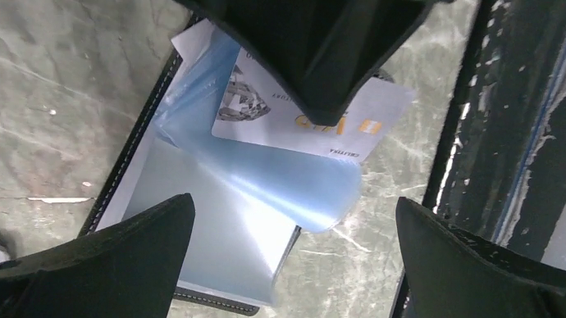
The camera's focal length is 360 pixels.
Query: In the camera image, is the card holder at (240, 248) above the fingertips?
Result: no
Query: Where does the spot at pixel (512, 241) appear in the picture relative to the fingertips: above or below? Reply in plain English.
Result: In the picture, the spot at pixel (512, 241) is below the fingertips.
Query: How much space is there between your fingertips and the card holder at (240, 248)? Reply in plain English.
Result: approx 6.9 cm
